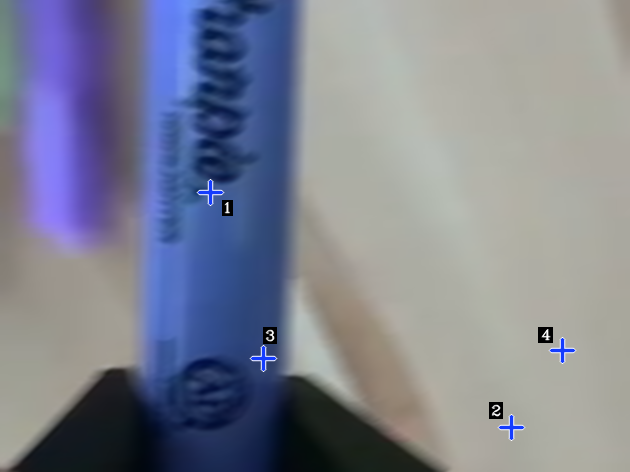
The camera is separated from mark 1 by 88 mm.
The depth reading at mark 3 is 94 mm.
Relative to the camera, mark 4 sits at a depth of 233 mm.
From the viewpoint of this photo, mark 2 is 233 mm away.
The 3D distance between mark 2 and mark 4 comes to 24 mm.
